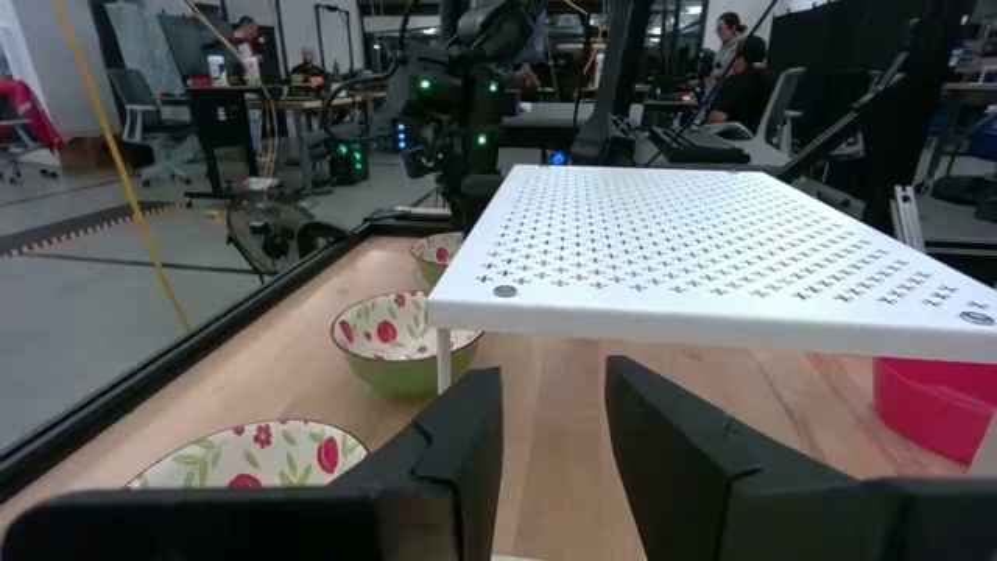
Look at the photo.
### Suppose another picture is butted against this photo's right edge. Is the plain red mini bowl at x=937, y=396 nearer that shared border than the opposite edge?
yes

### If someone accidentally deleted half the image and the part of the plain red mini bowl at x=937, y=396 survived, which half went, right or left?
left

